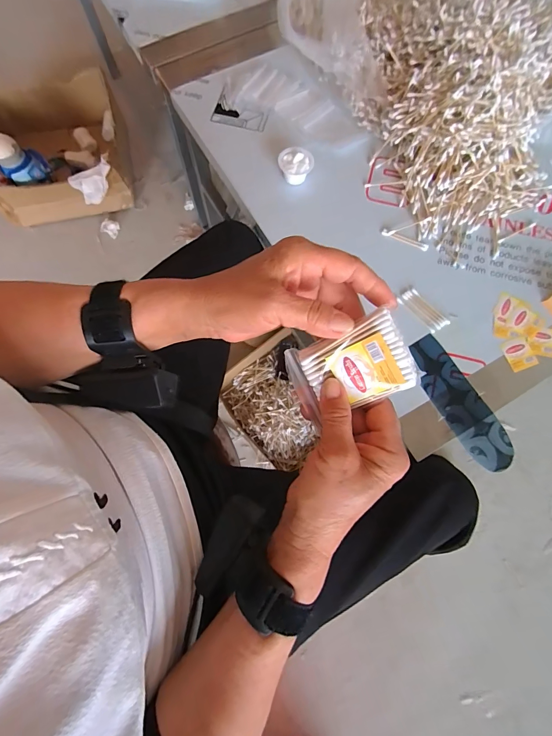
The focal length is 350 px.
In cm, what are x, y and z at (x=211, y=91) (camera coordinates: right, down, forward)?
(-11.3, -48.3, 61.3)

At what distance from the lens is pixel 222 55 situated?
0.642 m

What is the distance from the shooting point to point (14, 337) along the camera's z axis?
0.243m

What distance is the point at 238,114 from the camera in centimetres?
59.6

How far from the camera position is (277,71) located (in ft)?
2.028

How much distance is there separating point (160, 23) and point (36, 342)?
782mm

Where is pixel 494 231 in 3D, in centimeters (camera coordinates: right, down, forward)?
(33.7, -21.0, 53.9)

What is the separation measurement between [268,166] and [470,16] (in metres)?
0.358

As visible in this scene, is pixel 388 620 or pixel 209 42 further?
pixel 388 620

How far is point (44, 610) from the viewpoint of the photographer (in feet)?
0.467

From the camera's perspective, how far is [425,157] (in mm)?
534

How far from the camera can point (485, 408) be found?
0.464 m

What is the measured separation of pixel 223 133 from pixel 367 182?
261 mm

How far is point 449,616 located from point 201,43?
49.95 inches

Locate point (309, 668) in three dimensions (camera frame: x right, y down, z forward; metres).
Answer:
(0.071, 0.642, 0.747)

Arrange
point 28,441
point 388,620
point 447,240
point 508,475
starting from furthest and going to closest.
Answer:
1. point 508,475
2. point 388,620
3. point 447,240
4. point 28,441

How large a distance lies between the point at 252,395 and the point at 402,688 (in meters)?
0.715

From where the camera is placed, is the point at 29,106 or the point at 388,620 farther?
the point at 29,106

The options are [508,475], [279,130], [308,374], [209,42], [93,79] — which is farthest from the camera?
[93,79]

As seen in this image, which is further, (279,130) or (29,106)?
(29,106)

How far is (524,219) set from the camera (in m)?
0.545

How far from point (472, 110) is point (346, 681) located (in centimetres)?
108.0

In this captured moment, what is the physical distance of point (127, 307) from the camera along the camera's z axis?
0.249 meters
